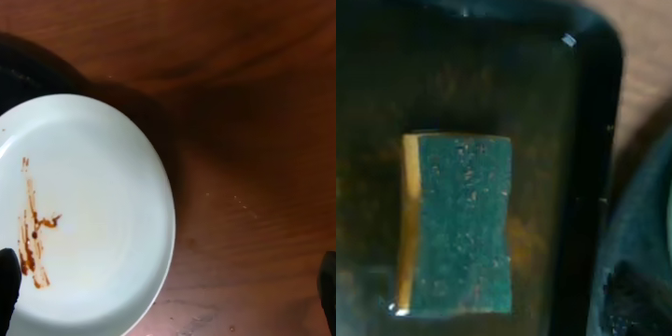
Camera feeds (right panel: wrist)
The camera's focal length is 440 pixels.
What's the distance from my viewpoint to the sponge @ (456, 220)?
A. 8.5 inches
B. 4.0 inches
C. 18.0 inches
A
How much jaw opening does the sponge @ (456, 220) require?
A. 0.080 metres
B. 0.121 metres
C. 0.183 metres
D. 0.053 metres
D
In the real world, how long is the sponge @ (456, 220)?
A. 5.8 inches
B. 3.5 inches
B
